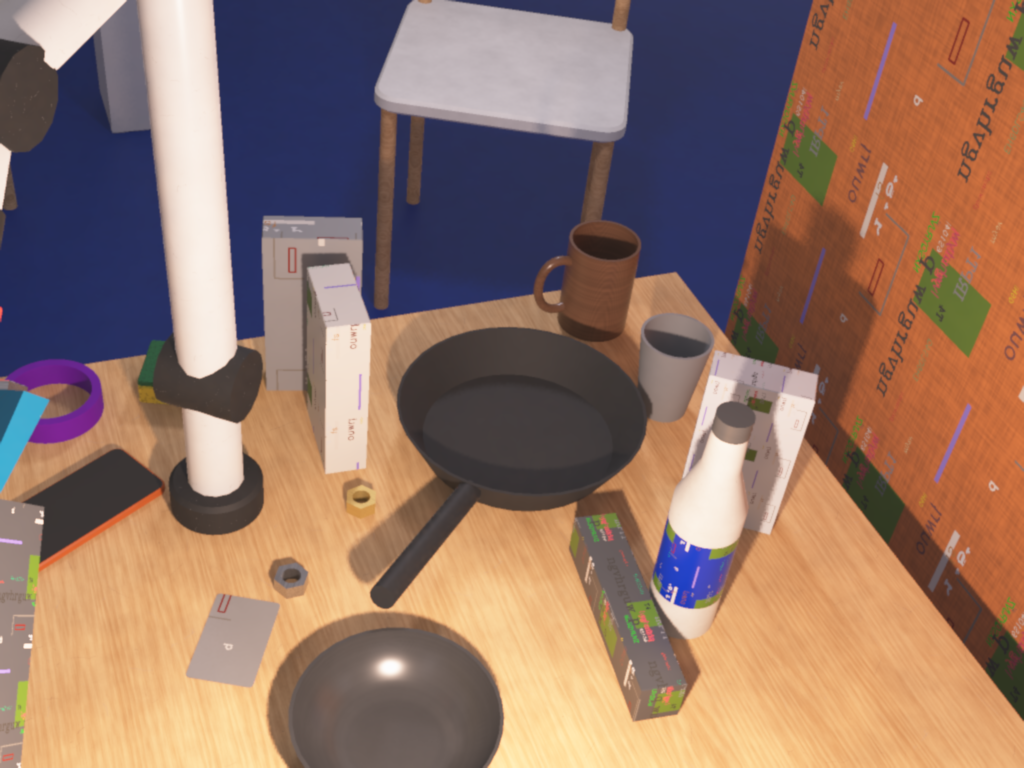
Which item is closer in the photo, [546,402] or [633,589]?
[633,589]

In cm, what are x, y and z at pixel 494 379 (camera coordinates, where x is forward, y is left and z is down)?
(131.6, 1.8, -0.5)

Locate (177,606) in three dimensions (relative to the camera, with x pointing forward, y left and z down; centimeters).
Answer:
(106.5, 27.6, 18.4)

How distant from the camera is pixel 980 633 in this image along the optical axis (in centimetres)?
125.2

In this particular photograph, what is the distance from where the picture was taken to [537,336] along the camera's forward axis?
1.32m

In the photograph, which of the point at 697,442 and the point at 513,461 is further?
the point at 513,461

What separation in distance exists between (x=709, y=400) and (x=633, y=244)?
0.30 metres

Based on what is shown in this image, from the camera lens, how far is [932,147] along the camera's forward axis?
3.932ft

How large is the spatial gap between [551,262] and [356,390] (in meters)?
0.30

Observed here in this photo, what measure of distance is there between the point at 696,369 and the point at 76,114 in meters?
2.13

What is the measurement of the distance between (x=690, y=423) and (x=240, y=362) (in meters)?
0.49

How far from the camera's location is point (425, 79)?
2261 mm

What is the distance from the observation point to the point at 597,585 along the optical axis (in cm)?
108.2

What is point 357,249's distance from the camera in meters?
1.17

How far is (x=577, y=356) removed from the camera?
4.300 ft

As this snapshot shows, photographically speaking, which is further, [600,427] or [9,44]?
[600,427]

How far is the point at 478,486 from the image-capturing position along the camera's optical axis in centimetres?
114.1
